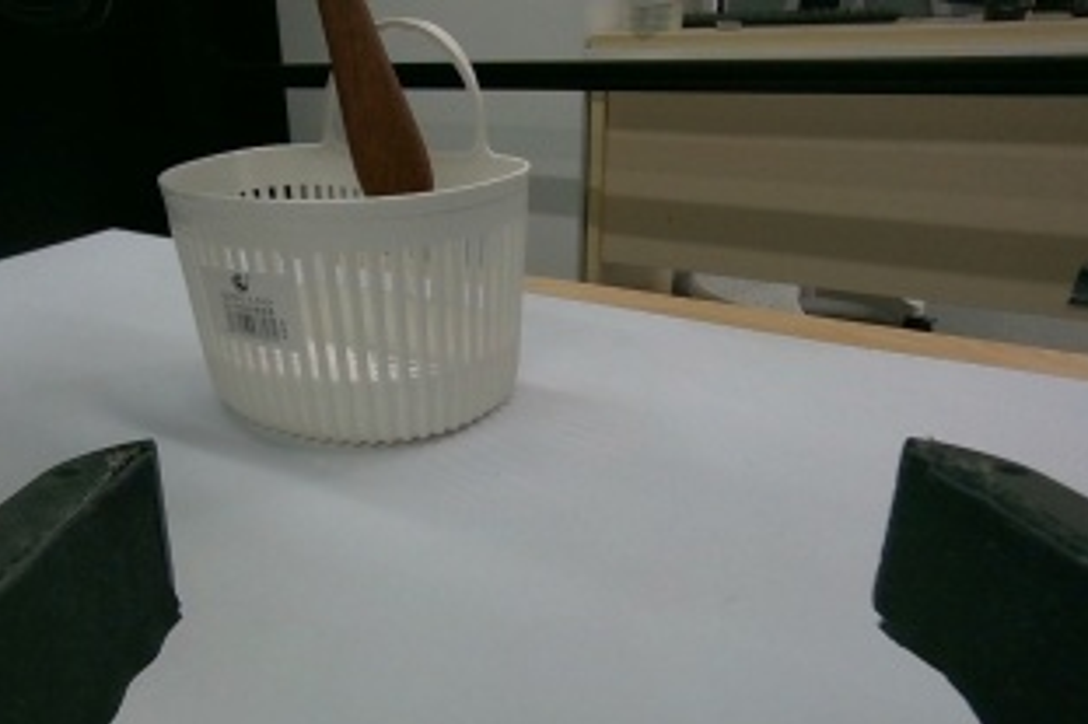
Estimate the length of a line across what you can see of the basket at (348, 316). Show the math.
True size ~ 13.9 cm
Opposite edges: (191, 283), (527, 197)
Size in the image = sqrt((527 - 191)**2 + (283 - 197)**2) = 347 px
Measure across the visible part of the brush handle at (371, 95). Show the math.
True size ~ 2.4 cm
Opposite edges: (341, 103), (399, 89)
Size in the image = sqrt((399 - 341)**2 + (103 - 89)**2) = 60 px
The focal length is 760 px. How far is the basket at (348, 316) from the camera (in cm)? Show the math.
Distance = focal length * true size / size in the image = 760 * 13.9 / 347 = 30.4 cm
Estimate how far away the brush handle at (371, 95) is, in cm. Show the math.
Distance = focal length * true size / size in the image = 760 * 2.4 / 60 = 30.4 cm
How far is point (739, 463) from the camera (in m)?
0.29
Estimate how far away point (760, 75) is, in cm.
100.3
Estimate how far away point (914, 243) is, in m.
1.26
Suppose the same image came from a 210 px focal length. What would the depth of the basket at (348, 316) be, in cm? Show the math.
Distance = focal length * true size / size in the image = 210 * 13.9 / 347 = 8.4 cm
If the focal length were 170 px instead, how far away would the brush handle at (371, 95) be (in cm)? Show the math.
Distance = focal length * true size / size in the image = 170 * 2.4 / 60 = 6.8 cm
